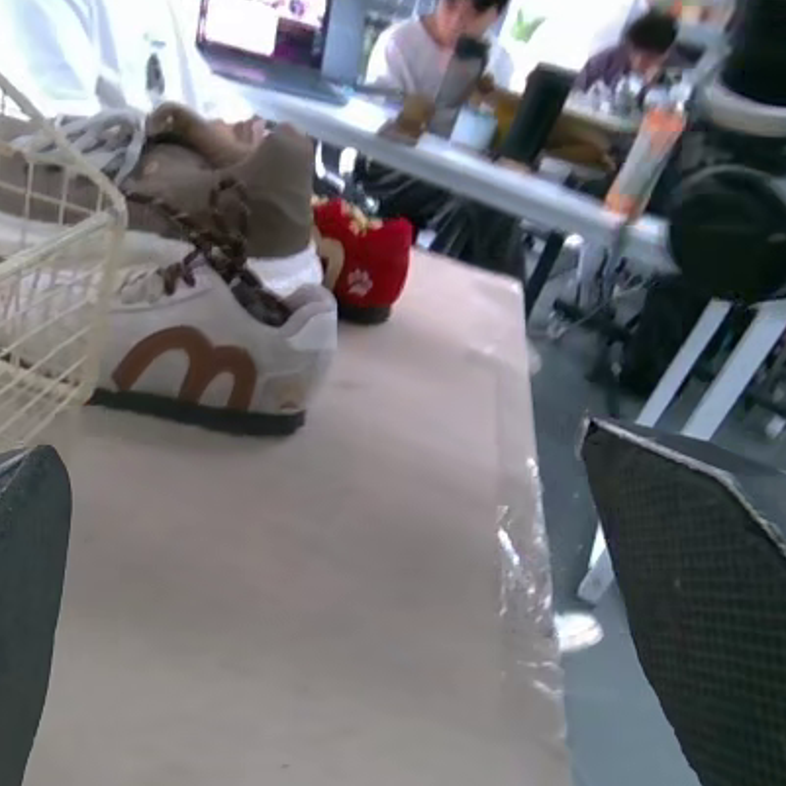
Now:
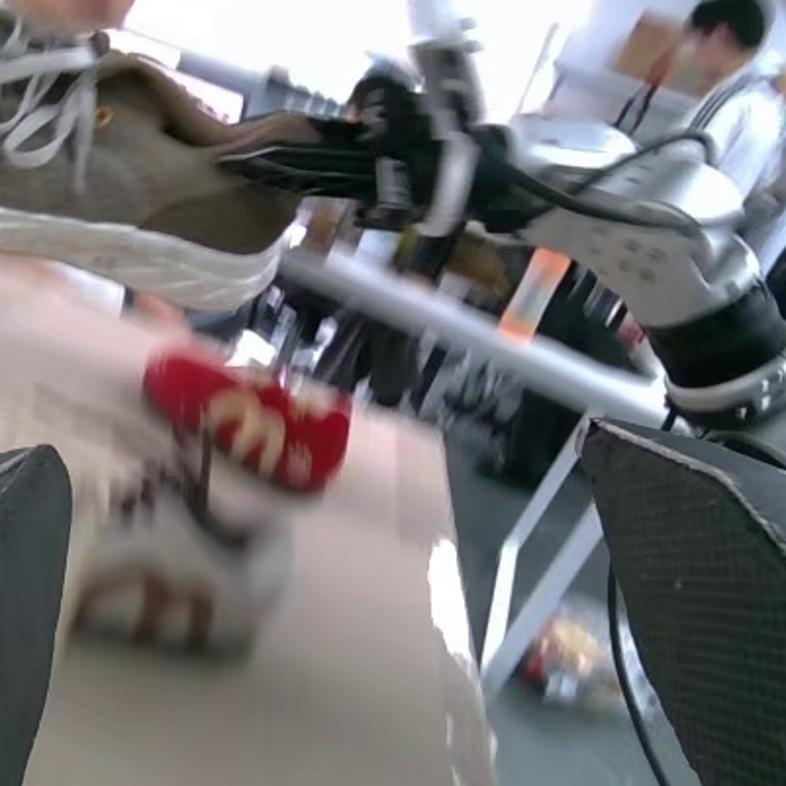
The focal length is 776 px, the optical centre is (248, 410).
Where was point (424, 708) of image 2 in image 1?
[471, 488]
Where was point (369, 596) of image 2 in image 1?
[425, 402]
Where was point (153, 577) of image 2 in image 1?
[196, 342]
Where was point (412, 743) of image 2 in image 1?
[454, 512]
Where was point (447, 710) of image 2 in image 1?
[495, 492]
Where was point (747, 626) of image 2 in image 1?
on the gripper
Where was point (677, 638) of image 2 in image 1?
on the gripper
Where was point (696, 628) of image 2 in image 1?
on the gripper
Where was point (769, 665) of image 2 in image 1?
on the gripper
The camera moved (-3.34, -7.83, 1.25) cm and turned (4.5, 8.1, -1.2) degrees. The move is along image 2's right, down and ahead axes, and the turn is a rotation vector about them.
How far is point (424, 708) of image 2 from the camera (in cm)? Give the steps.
Same point in image 1: (471, 488)
Lens distortion: small
Without the rotation = (471, 488) rotated by (-4.5, -8.1, 1.2) degrees = (356, 550)
Shift in y = 550 - 708 = -158 px
Pixels from centre = 550 - 410 = 140 px
Depth = (focal length · move down - pixels from centre · move ahead) / shift = (776 · (-7.83) - 140 · 1.25) / (-158) = (-6076.08 - 175) / (-158) = -6251.08 / (-158) = 39.6 cm
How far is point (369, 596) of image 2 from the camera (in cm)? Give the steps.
Same point in image 1: (425, 402)
Lens distortion: small
Without the rotation = (425, 402) rotated by (-4.5, -8.1, 1.2) degrees = (312, 465)
Shift in y = 465 - 596 = -131 px
Pixels from centre = 465 - 410 = 55 px
Depth = (focal length · move down - pixels from centre · move ahead) / shift = (776 · (-7.83) - 55 · 1.25) / (-131) = (-6076.08 - 68.75) / (-131) = -6144.83 / (-131) = 46.9 cm
